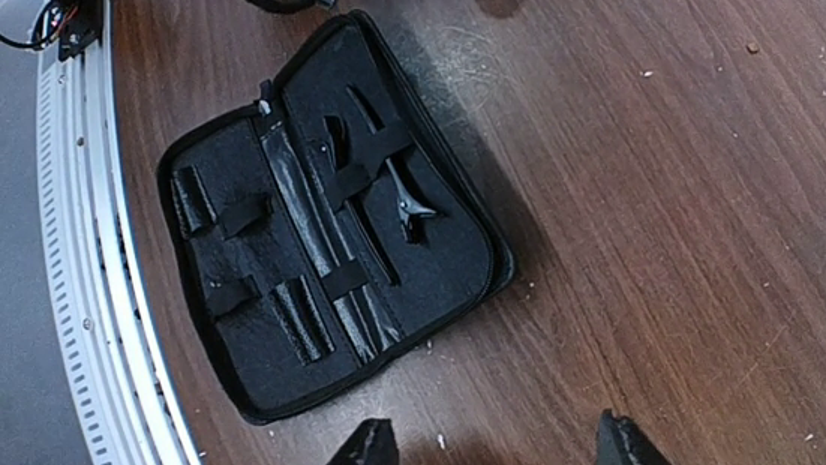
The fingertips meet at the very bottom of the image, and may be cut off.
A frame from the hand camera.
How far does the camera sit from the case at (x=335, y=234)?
31.7cm
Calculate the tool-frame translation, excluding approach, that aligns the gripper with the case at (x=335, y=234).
Left 10.1cm and down 7.8cm
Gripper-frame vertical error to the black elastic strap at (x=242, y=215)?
Down 6.9cm
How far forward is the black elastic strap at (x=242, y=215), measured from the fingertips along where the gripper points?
21.9cm
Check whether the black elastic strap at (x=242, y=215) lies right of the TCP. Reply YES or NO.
NO
